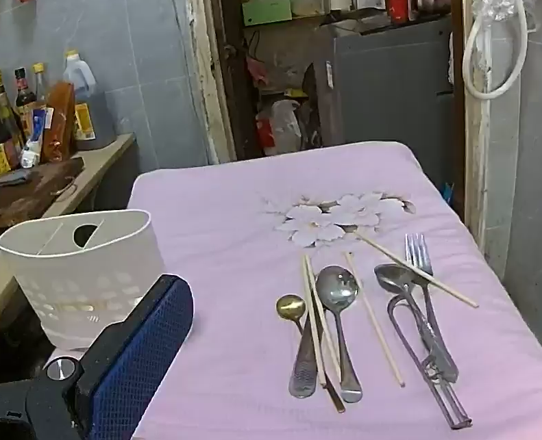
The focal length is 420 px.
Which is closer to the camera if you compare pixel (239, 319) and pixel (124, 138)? pixel (239, 319)
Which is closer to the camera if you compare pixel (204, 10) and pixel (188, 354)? pixel (188, 354)
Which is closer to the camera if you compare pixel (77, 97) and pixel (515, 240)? pixel (77, 97)
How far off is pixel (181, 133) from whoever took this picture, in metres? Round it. 1.07 m
